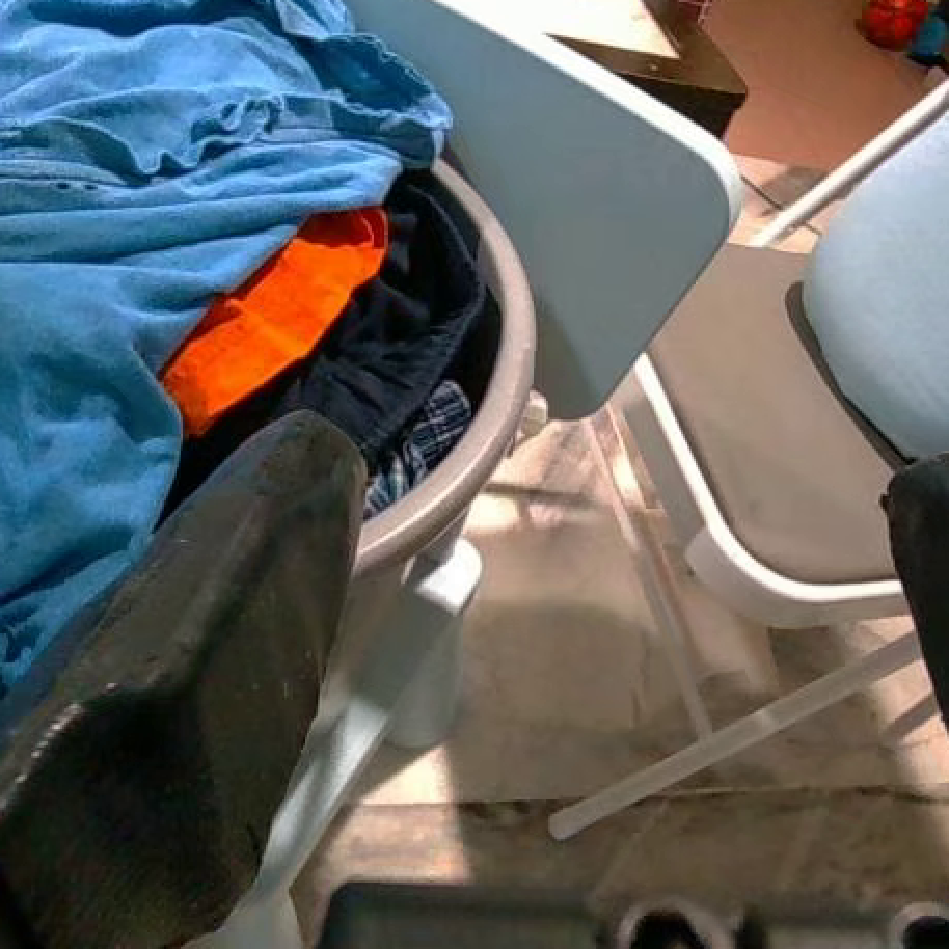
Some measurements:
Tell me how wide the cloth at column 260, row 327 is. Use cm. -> Approximately 2.8 cm.
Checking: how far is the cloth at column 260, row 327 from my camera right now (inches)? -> About 10.3 in from the camera.
